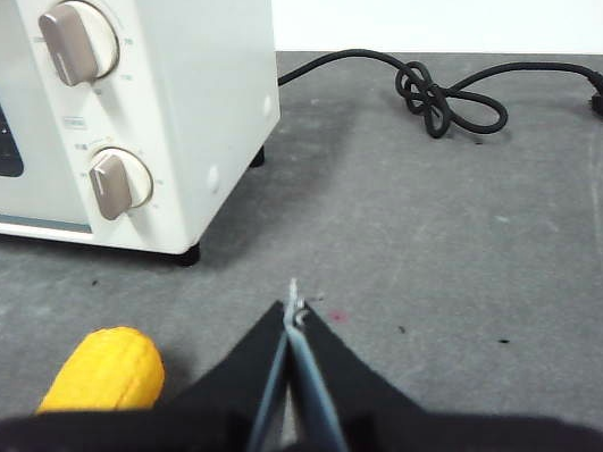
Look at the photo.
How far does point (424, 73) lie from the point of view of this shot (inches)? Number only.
20.3
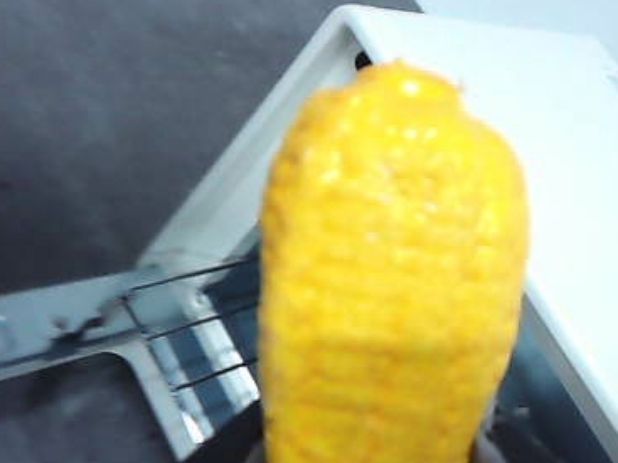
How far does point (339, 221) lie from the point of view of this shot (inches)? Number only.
3.6
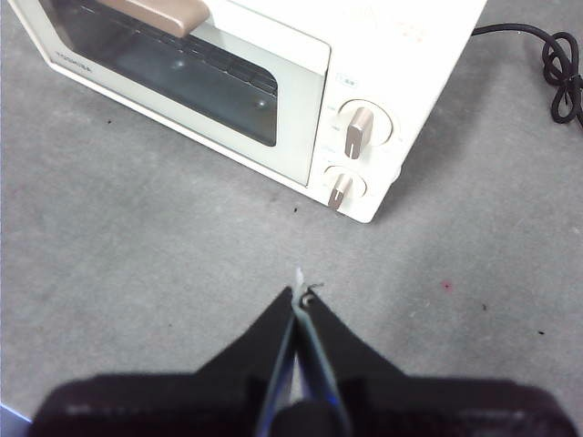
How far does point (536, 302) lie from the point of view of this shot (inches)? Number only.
15.0
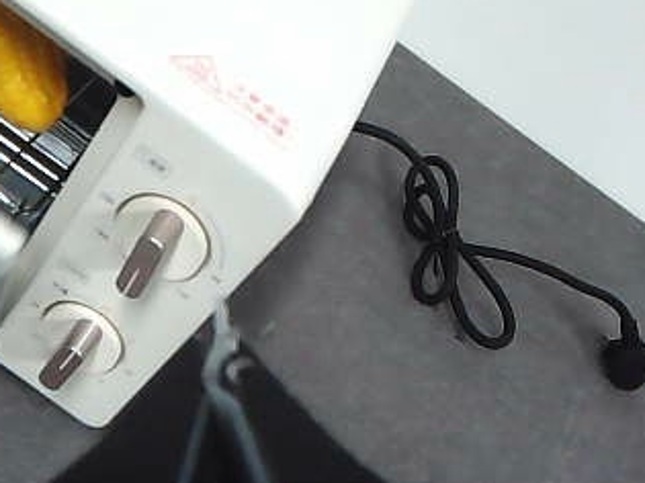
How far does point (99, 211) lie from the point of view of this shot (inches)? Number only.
12.8
